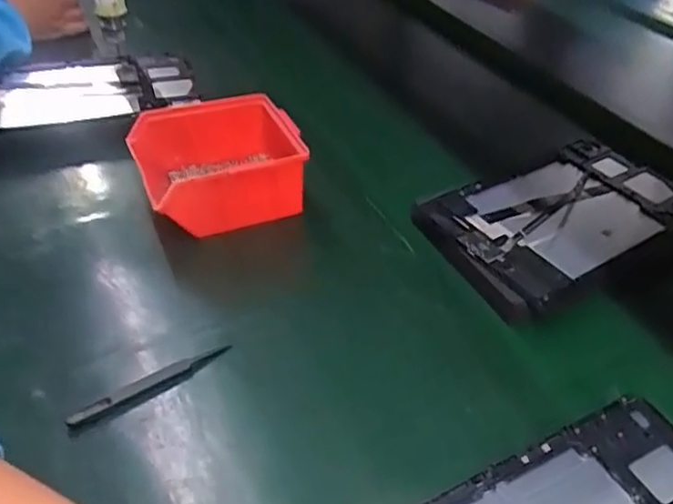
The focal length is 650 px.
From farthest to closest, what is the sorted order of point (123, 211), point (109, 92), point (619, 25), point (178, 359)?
point (619, 25) → point (109, 92) → point (123, 211) → point (178, 359)

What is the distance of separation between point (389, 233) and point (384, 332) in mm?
84

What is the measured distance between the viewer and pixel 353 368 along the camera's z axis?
1.761ft

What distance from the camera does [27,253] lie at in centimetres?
53.2

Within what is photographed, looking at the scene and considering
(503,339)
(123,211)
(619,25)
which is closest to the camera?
(503,339)

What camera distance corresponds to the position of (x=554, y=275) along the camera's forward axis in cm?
50.1

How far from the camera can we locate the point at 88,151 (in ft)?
2.12

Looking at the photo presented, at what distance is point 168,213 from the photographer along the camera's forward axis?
0.53 meters

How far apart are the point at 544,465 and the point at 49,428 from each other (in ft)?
0.97

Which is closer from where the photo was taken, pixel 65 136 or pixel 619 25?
pixel 65 136

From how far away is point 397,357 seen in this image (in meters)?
0.54

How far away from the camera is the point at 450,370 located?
524 millimetres

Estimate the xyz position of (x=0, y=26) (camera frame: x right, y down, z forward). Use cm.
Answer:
(-36.3, -24.5, 73.1)

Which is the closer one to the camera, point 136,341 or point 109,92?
point 136,341

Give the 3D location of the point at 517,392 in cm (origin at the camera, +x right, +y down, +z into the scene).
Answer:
(14.2, 11.0, 50.2)

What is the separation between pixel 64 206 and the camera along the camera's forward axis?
59.5 centimetres

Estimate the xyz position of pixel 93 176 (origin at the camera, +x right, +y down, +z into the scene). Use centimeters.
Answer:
(-23.2, -7.3, 63.9)

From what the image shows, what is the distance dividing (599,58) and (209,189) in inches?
50.91

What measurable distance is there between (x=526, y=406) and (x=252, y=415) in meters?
0.21

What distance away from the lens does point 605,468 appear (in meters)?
0.37

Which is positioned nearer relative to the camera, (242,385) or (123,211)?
(242,385)

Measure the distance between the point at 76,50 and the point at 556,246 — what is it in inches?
25.28

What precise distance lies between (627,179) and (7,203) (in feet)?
1.89
